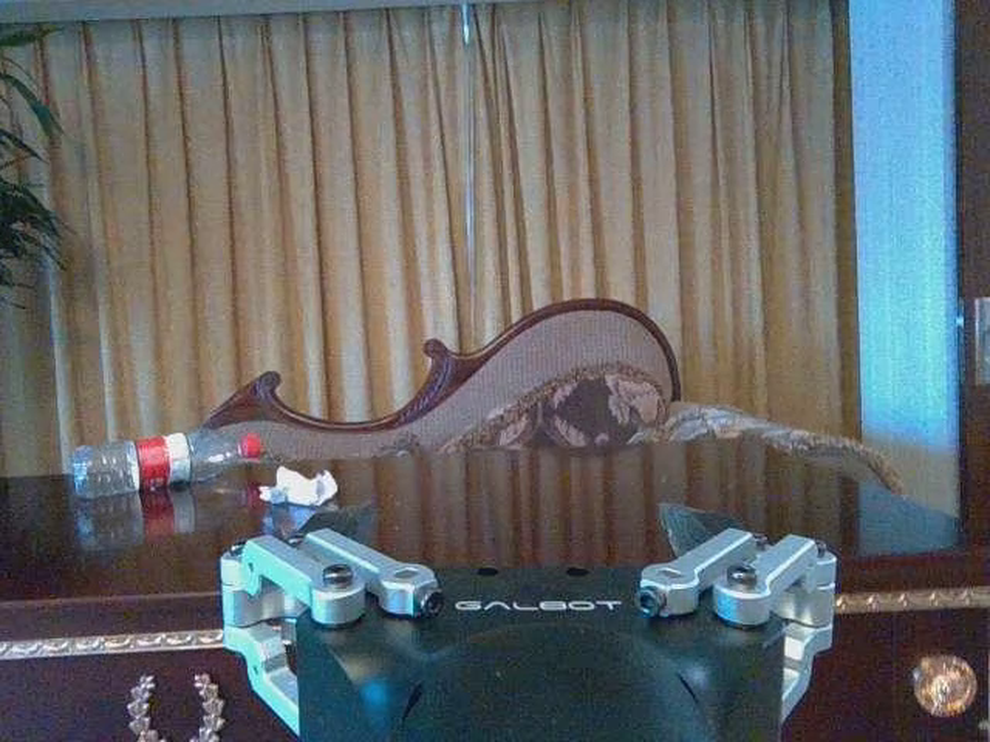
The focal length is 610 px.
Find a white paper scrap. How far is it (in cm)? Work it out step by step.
Location: (294, 487)
Endpoints: (276, 485), (336, 490)
Size in the image = √((336 − 276)² + (490 − 485)²) = 60 px
True size ≈ 6.1 cm
Distance from the camera = focal length × true size ÷ size in the image = 610 × 6.1 ÷ 60 = 62.0 cm
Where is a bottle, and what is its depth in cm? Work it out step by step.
Location: (115, 467)
Endpoints: (163, 437), (170, 484)
Size in the image = √((170 − 163)² + (484 − 437)²) = 48 px
True size ≈ 5.8 cm
Distance from the camera = focal length × true size ÷ size in the image = 610 × 5.8 ÷ 48 = 73.7 cm
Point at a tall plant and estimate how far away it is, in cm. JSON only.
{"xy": [28, 224], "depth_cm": 209.5}
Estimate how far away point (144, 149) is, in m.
2.479
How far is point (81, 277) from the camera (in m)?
2.501
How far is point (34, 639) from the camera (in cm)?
42.1
